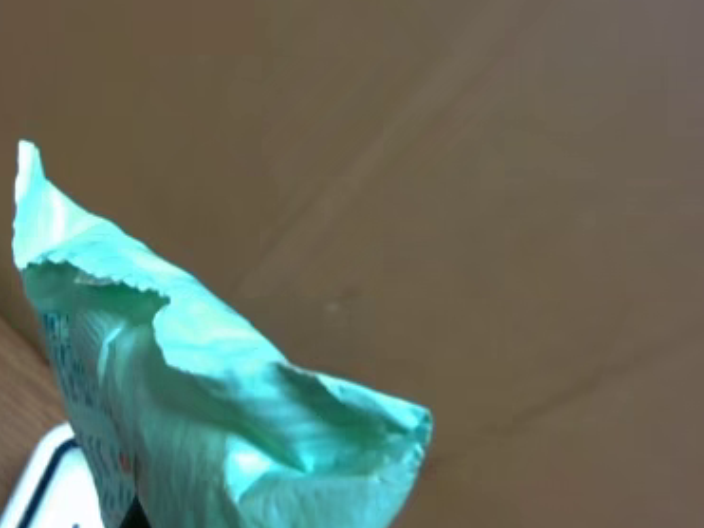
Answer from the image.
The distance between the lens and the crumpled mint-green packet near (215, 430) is 0.07 m.
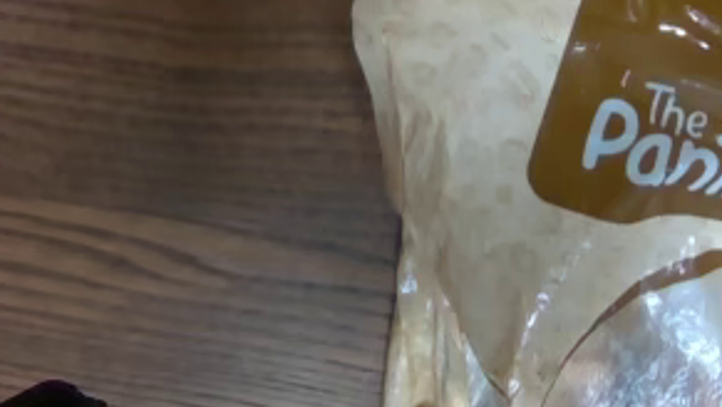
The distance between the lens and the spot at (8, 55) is 0.21 m.
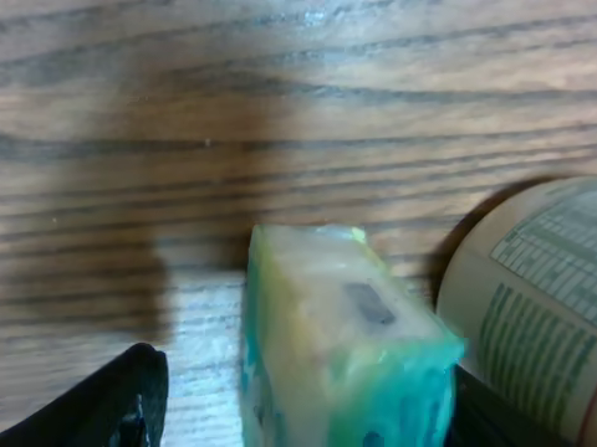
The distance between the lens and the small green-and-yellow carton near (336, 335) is 0.06 m.
